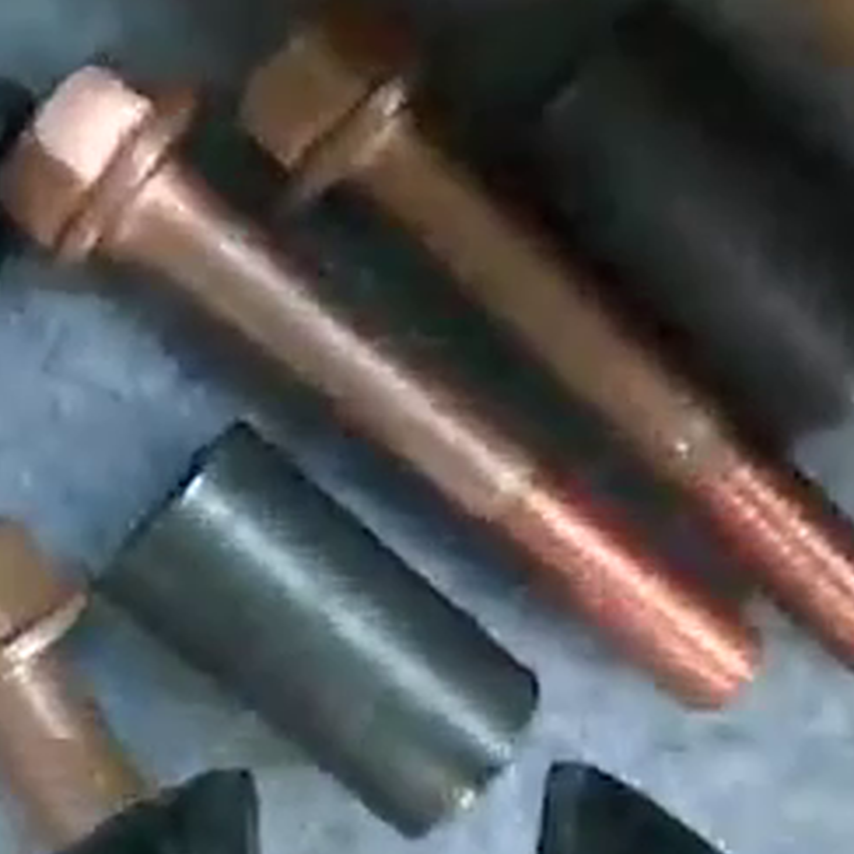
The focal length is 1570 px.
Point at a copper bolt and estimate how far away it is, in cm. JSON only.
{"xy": [99, 190], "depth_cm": 12.6}
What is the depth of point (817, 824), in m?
0.153
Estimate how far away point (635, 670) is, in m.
0.149
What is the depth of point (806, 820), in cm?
15.3
